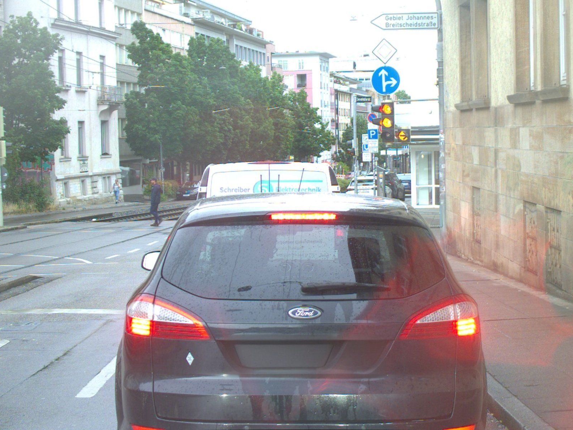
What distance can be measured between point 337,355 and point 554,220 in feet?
34.6

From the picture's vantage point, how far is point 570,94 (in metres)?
13.9

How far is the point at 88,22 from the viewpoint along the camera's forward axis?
75.5 m

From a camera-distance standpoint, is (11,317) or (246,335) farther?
(11,317)

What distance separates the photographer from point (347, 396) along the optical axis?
523 centimetres

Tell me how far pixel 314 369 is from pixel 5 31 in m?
61.9

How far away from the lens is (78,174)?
2919 inches

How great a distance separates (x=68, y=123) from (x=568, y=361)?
196 feet

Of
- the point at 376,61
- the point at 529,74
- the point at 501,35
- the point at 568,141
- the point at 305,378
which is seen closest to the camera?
the point at 305,378

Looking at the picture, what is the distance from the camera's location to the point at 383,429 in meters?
5.23

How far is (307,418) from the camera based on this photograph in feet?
17.1

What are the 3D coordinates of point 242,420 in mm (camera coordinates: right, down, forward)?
(-187, 865, 5209)

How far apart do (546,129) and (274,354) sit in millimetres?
11106

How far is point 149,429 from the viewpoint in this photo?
535 cm

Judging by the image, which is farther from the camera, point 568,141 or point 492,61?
point 492,61

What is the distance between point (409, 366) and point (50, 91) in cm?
5957

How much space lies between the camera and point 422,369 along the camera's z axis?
17.4 ft

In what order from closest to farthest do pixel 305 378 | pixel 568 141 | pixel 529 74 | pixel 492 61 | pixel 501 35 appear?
pixel 305 378
pixel 568 141
pixel 529 74
pixel 501 35
pixel 492 61

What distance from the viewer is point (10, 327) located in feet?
45.2

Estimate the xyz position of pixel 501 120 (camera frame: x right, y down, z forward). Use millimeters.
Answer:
(3359, -1464, 19120)

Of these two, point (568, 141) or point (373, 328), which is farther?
point (568, 141)

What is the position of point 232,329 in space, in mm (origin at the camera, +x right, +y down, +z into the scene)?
(-229, 486, 5240)

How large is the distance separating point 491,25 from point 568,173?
21.1 ft
